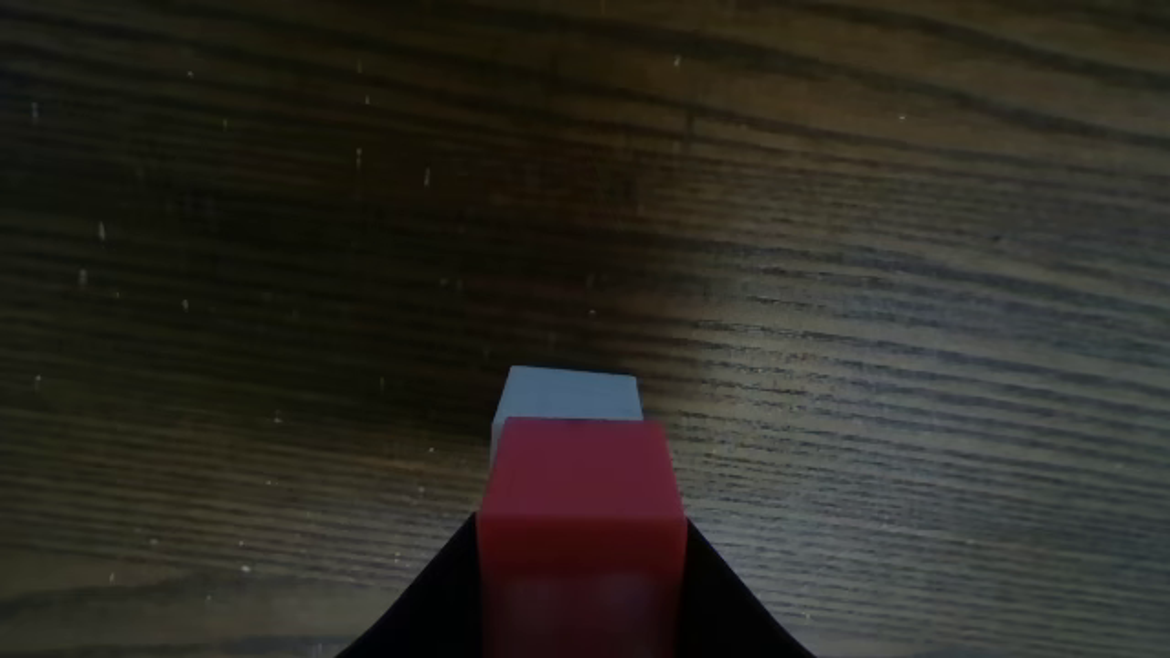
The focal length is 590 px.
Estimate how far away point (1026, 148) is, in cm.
10.7
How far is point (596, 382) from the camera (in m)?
0.12
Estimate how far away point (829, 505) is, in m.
0.13
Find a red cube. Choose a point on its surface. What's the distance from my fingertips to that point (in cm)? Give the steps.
Where the fingertips would meet: pixel (574, 549), depth ≈ 9.7 cm
Red cube: pixel (578, 520), depth ≈ 7.3 cm
Forward = object depth - fingertip depth = 7.3 - 9.7 = -2.4 cm
Right of the fingertips ≈ 0.0 cm
Down from the fingertips ≈ -1.2 cm
Total distance = sqrt(forward^2 + right^2 + down^2) = sqrt((-2.4)^2 + 0.0^2 + (-1.2)^2) = 2.7 cm
